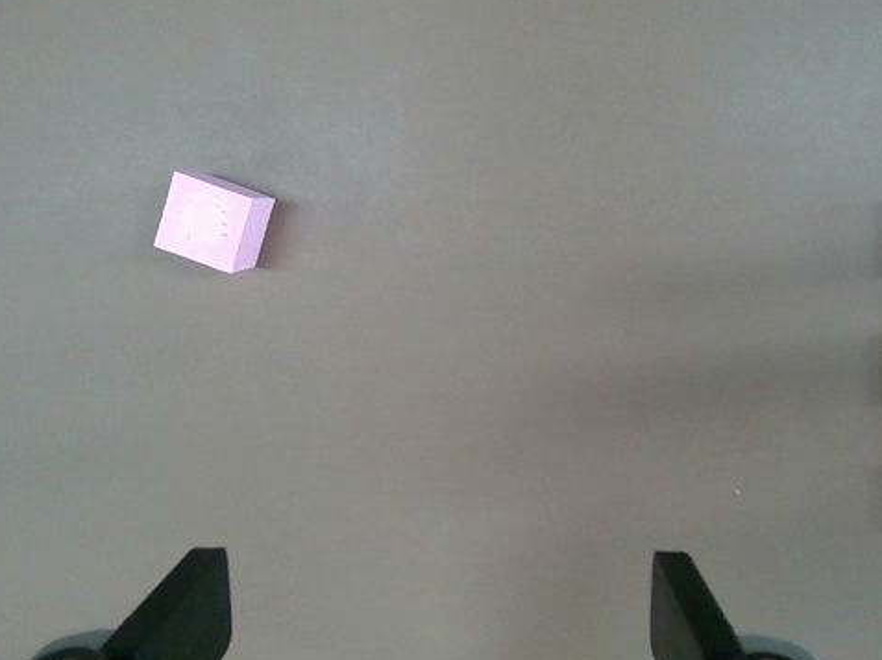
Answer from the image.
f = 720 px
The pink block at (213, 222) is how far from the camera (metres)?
0.539 metres

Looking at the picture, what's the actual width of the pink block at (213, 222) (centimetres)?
7.4 centimetres

